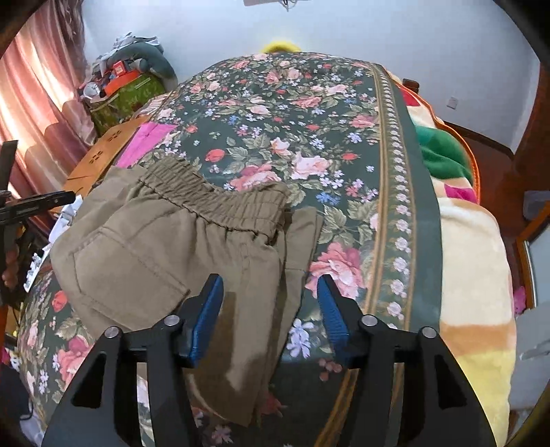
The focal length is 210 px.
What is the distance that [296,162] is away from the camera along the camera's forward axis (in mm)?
286

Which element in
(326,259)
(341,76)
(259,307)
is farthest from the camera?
(341,76)

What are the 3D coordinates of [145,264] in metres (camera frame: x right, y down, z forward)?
(-0.091, 0.026, 0.136)

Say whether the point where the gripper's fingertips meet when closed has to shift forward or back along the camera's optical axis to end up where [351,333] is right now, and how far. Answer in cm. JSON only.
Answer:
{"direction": "back", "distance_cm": 6.0}

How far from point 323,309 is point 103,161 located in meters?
0.820

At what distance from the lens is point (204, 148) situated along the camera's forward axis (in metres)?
0.297

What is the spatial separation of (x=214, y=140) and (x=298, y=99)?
24.9cm

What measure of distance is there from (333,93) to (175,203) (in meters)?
0.411

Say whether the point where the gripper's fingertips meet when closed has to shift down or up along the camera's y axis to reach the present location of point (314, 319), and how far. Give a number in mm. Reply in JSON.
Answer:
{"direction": "down", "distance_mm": 28}

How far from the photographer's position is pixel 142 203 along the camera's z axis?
17.2 cm

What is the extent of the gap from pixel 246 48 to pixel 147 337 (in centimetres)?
160.8

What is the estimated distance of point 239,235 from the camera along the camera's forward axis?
0.551ft

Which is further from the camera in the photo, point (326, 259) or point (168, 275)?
point (326, 259)

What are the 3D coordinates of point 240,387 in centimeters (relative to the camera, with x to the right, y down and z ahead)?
(-1.7, 9.4, 9.9)

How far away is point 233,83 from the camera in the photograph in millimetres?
542

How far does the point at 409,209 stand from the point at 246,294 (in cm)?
16.2

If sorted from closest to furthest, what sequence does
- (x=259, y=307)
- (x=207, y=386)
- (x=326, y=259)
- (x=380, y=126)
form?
(x=207, y=386) → (x=259, y=307) → (x=326, y=259) → (x=380, y=126)

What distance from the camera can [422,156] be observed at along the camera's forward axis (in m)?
0.214

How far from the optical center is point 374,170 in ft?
0.730

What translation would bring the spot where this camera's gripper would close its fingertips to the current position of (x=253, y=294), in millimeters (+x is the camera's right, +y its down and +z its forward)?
(-12, 8, 9)

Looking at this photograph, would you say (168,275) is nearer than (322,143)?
Yes

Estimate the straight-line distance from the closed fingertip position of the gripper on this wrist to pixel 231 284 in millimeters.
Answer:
32

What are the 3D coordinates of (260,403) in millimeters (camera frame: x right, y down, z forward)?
(-6, 108, 98)

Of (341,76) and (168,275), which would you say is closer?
(168,275)

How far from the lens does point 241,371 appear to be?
10.6cm

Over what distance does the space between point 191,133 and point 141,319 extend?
0.300 m

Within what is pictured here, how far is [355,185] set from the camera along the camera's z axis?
0.220 m
